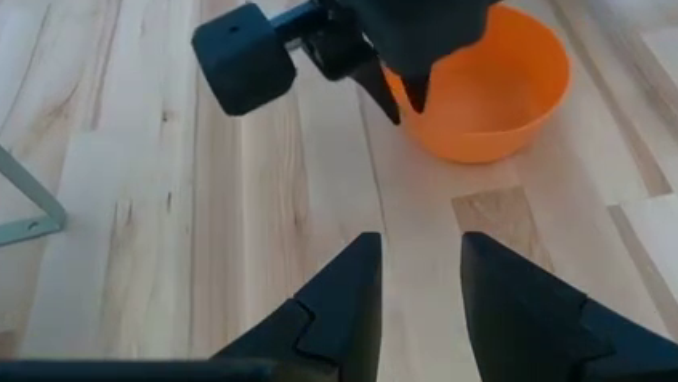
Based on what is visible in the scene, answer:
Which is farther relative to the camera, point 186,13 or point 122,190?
point 186,13

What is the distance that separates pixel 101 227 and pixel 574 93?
1.106ft

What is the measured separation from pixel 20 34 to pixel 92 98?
5.22 inches

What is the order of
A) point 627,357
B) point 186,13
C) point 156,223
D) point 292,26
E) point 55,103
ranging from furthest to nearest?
point 186,13, point 55,103, point 156,223, point 292,26, point 627,357

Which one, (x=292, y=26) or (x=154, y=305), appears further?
(x=154, y=305)

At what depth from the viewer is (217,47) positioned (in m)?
0.247

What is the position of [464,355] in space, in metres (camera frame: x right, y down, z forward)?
(0.066, 0.086, 0.273)

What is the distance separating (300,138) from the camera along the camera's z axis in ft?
1.217

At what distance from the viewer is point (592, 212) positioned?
1.000 feet

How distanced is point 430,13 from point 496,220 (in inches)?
6.31

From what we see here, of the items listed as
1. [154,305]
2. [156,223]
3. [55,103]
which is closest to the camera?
[154,305]

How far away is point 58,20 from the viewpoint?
493 millimetres

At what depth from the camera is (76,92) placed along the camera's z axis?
0.433 m

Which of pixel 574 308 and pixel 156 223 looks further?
pixel 156 223

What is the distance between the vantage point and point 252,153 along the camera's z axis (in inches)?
14.57

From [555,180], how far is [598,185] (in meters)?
0.026

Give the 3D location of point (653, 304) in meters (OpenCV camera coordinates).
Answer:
(0.170, 0.061, 0.271)

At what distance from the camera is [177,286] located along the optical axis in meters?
0.322

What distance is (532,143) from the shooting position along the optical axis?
33.9 centimetres

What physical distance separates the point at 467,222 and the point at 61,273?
0.838 feet

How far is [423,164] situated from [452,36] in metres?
0.148

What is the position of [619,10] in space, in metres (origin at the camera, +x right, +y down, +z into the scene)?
(0.227, -0.146, 0.396)

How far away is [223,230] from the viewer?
0.339 metres
